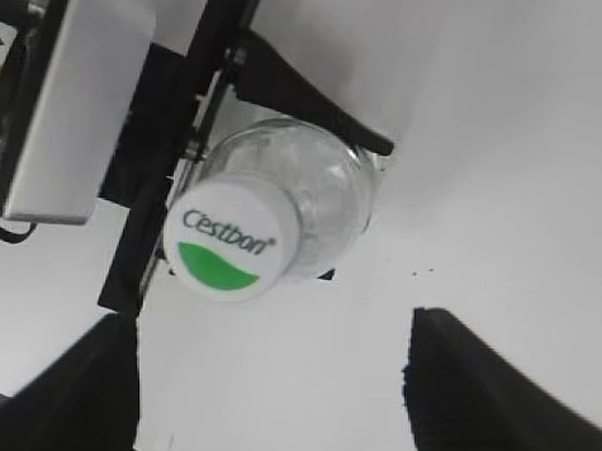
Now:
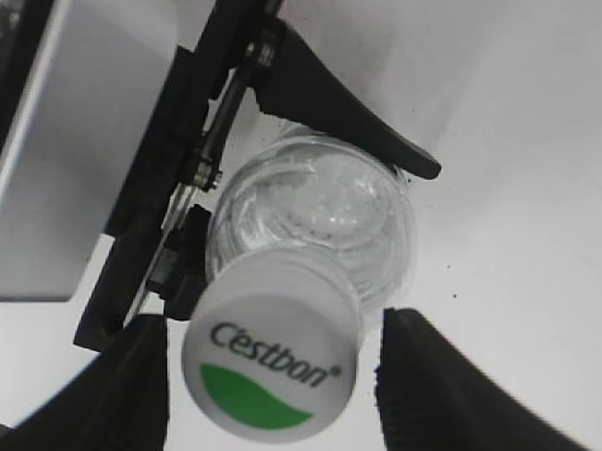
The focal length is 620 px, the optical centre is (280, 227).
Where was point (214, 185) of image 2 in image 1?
[203, 158]
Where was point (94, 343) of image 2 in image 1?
[116, 304]
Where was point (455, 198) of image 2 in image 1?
[419, 183]
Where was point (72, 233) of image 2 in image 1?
[86, 167]
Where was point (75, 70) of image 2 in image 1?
[86, 43]
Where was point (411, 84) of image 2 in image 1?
[373, 87]
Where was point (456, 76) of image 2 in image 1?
[411, 78]
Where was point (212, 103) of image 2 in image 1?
[201, 99]
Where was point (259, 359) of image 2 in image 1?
[217, 235]
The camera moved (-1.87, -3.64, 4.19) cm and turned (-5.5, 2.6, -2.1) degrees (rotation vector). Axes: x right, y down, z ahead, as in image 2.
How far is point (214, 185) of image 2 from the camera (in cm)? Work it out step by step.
In image 1: (203, 158)
Lens distortion: small
Corrected for the turn = (203, 158) rotated by (5.5, -2.6, 2.1) degrees = (177, 93)
Disparity in y = 93 − 185 = -92 px
Pixels from centre = 93 − 227 = -134 px
Depth = (focal length × move down − pixels from centre × move ahead) ÷ disparity = (620 × (-3.64) − (-134) × 4.19) ÷ (-92) = (-2256.8 − (-561.46)) ÷ (-92) = -1695.34 ÷ (-92) = 18.4 cm
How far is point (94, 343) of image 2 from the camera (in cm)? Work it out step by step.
In image 1: (116, 304)
Lens distortion: small
Corrected for the turn = (116, 304) rotated by (5.5, -2.6, 2.1) degrees = (85, 238)
Disparity in y = 238 − 343 = -105 px
Pixels from centre = 238 − 227 = 11 px
Depth = (focal length × move down − pixels from centre × move ahead) ÷ disparity = (620 × (-3.64) − 11 × 4.19) ÷ (-105) = (-2256.8 − 46.09) ÷ (-105) = -2302.89 ÷ (-105) = 21.9 cm
